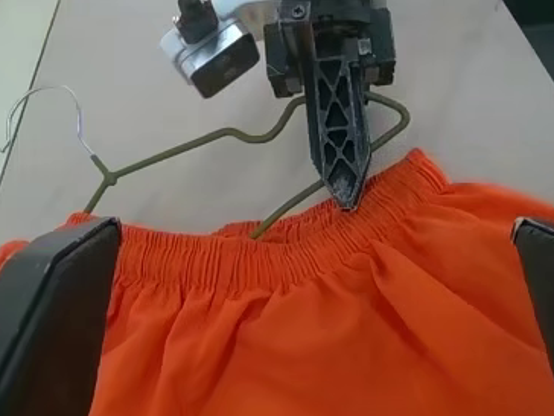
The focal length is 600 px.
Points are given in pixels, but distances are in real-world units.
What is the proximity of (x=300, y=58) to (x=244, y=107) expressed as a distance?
0.113 meters

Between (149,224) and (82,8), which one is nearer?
(149,224)

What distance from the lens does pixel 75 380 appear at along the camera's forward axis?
79mm

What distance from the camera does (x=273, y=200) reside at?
1.130ft

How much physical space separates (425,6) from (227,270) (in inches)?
9.43

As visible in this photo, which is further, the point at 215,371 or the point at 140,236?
the point at 140,236

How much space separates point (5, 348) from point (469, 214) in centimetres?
24.5

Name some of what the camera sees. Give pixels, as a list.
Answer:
- thin olive wire hanger (206,142)

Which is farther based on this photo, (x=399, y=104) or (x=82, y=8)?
(x=82, y=8)

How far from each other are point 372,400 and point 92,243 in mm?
180

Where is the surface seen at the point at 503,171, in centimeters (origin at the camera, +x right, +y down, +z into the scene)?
(11.4, -1.9, 30.6)

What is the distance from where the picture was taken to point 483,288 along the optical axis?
0.833ft

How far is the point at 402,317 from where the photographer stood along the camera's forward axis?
0.258 metres

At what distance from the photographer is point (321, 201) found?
313 mm

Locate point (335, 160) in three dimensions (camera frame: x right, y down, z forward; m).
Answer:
(0.029, -0.024, 0.299)

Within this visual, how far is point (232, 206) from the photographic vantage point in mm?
351

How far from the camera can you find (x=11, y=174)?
458mm

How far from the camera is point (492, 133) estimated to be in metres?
0.323
